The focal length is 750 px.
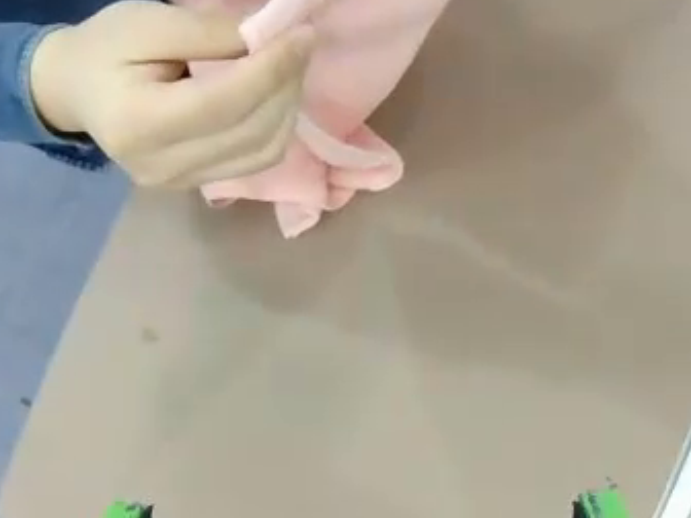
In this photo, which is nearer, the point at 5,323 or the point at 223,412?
the point at 223,412

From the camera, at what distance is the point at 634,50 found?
672 millimetres

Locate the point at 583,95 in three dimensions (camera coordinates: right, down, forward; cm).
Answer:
(22.4, -15.7, 67.3)

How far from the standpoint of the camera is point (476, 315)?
645 mm

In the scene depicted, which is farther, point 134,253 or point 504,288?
point 134,253

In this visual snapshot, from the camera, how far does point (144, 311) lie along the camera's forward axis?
0.733 metres

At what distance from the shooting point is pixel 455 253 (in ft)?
2.184

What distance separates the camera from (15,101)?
37.3 centimetres

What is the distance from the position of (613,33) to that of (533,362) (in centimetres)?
33.4

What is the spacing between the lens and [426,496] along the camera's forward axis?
61.4 centimetres

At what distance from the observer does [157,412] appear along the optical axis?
70.1 cm

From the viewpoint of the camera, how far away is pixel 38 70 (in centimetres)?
36.2

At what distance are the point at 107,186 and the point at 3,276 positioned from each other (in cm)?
39.1

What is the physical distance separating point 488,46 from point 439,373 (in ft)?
1.065

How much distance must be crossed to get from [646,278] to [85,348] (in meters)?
0.552

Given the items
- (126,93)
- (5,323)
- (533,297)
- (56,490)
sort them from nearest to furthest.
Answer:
(126,93), (533,297), (56,490), (5,323)

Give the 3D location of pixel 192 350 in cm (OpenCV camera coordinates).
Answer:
(-14.8, 8.7, 70.8)

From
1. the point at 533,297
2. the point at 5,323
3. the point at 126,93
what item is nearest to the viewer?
the point at 126,93

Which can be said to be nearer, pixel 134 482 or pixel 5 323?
pixel 134 482

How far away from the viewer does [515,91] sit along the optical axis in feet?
2.272

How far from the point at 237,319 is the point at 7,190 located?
1.539 metres

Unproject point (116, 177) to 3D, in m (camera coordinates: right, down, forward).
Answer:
(-0.591, -0.214, 1.861)

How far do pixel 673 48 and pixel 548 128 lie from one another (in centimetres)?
15.6
